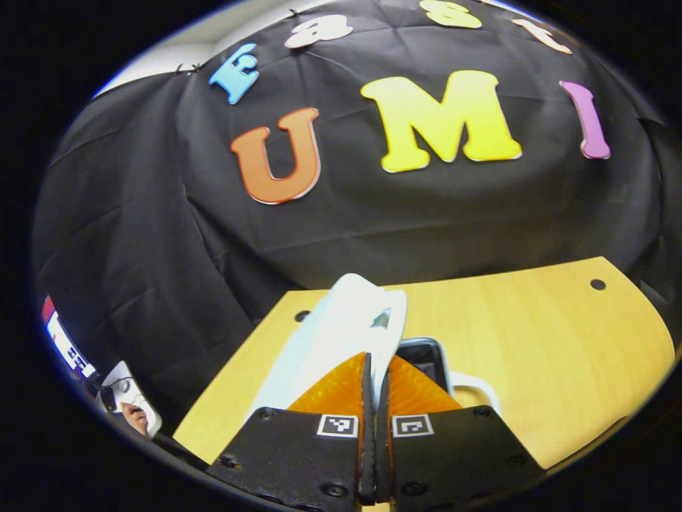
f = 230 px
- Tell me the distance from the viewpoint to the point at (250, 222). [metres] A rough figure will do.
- The camera is 0.69 metres from the point at (250, 222).
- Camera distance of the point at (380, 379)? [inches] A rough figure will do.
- The camera is 4 inches from the point at (380, 379).
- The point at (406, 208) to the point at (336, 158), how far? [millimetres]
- ~229 millimetres
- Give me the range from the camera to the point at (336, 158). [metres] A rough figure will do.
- 0.53 metres.
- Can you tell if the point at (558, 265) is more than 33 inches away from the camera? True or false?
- false
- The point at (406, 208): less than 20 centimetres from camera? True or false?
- false
